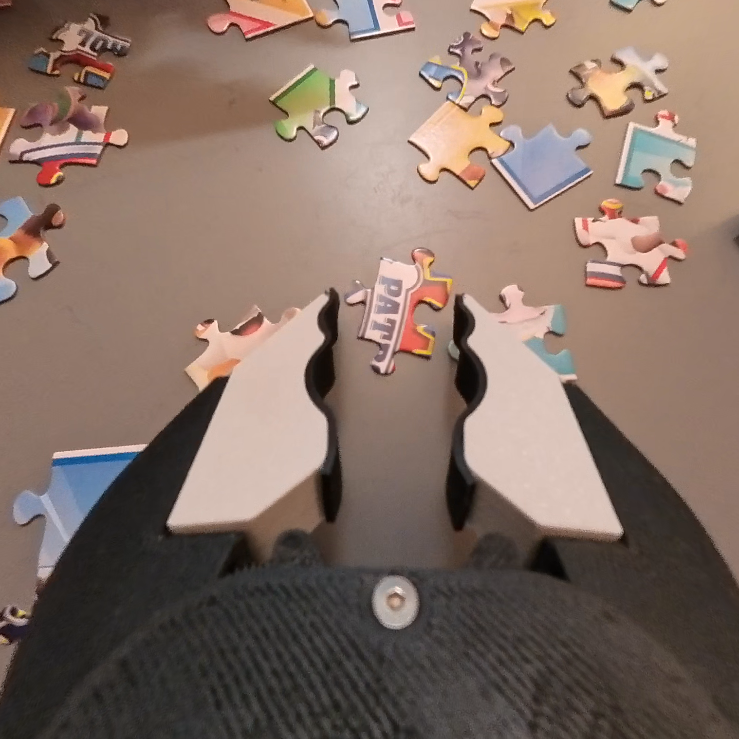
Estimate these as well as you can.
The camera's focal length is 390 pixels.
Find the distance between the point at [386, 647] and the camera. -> Roughly 50 mm from the viewpoint.
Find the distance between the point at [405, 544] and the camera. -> Roughly 152 mm from the viewpoint.
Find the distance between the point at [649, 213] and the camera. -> Roughly 168 mm from the viewpoint.
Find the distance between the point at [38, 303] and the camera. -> Roughly 173 mm from the viewpoint.
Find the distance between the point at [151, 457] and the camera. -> Roughly 79 mm from the viewpoint.
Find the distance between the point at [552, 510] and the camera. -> Roughly 65 mm from the viewpoint.
